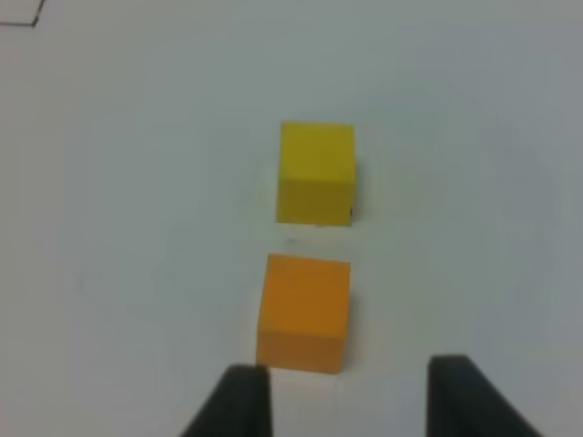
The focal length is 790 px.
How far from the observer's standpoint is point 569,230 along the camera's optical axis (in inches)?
17.71

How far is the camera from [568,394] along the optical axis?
0.389 meters

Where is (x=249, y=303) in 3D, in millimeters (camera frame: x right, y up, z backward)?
(-22, -44, -412)

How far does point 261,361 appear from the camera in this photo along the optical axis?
1.265ft

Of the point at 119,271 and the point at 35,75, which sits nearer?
the point at 119,271

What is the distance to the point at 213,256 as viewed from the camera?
42.9cm

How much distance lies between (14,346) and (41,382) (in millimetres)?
24

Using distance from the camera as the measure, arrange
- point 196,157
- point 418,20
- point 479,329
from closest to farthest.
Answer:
point 479,329, point 196,157, point 418,20

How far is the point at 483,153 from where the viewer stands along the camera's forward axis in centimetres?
48.2

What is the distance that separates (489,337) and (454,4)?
269 millimetres

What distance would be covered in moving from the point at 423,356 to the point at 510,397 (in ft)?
0.149

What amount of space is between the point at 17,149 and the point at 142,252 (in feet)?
0.347

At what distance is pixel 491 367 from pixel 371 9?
279mm

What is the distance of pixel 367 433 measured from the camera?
373 mm

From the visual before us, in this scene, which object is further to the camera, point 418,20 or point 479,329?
point 418,20

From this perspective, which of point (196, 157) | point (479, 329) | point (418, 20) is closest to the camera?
point (479, 329)

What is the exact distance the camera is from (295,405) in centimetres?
38.0

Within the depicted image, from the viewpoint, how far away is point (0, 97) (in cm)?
49.2

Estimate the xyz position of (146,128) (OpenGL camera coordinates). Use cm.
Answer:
(-8.7, 5.4, -48.2)

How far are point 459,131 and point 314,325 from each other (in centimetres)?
19.2

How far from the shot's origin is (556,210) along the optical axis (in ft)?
1.502

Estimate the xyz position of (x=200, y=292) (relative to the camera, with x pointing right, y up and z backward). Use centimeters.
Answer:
(-4.7, -3.9, -41.4)

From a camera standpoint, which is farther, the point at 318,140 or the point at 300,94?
the point at 300,94
